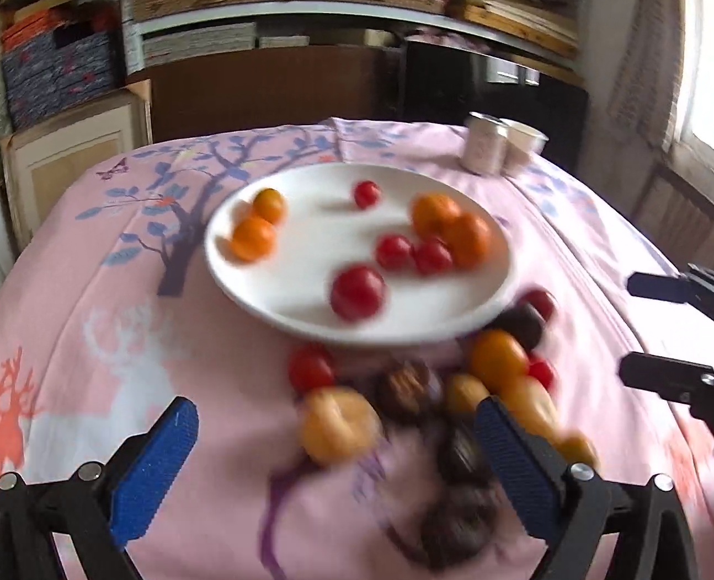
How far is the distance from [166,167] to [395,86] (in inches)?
37.28

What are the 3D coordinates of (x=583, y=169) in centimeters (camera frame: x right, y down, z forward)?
(114.3, -61.4, 135.2)

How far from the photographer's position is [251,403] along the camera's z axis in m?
0.18

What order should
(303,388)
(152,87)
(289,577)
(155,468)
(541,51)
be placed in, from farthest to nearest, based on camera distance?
(541,51) > (152,87) > (303,388) > (289,577) > (155,468)

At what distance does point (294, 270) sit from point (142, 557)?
0.23m

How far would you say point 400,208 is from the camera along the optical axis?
1.144 ft

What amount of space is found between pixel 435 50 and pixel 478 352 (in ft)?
3.79

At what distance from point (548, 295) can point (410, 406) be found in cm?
14.1

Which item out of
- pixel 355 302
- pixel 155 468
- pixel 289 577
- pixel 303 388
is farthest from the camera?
pixel 355 302

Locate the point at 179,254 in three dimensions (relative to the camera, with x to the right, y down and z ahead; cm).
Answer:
(-16.0, -3.4, 27.8)

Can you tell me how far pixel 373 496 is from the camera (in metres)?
0.15

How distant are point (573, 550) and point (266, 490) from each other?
15.0 centimetres

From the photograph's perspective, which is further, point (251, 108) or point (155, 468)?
point (251, 108)

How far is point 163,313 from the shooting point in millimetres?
226

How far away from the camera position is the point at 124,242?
0.935ft

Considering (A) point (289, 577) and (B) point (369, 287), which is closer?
(A) point (289, 577)

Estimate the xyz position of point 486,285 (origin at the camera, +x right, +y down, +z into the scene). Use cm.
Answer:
(10.1, -0.4, 25.0)

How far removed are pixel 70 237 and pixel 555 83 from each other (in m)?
1.66

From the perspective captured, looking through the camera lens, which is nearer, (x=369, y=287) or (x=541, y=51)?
(x=369, y=287)

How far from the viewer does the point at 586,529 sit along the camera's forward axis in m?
0.04

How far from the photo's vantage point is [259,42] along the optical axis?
907 mm

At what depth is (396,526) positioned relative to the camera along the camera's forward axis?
5.49 inches

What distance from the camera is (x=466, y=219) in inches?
10.34
